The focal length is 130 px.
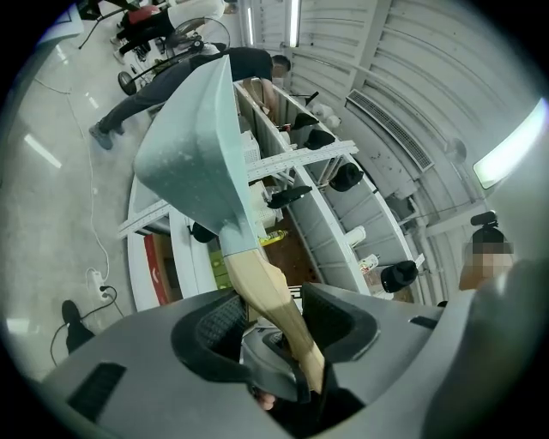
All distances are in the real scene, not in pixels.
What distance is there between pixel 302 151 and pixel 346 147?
402mm

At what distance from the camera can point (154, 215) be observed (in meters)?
0.785

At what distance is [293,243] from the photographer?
1.175 m

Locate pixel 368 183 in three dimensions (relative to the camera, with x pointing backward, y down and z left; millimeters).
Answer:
(-712, -257, -615)

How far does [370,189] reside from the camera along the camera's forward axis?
2.312 ft

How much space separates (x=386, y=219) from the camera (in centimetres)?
65.1

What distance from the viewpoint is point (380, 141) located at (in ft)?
3.449

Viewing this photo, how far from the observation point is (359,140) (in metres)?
1.314

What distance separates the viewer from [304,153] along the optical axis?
77.5cm

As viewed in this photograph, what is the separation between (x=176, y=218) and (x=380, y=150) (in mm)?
2037

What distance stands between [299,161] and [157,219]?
110.8 cm

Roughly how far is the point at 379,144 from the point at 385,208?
100.6 cm

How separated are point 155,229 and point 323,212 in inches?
52.16

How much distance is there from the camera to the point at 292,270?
1115 millimetres

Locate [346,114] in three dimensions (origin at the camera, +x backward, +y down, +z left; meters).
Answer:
(-1.307, -1.459, -0.976)

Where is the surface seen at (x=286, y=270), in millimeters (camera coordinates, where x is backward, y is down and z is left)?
(-1120, 431, -121)

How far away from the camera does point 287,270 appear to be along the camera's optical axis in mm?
1120
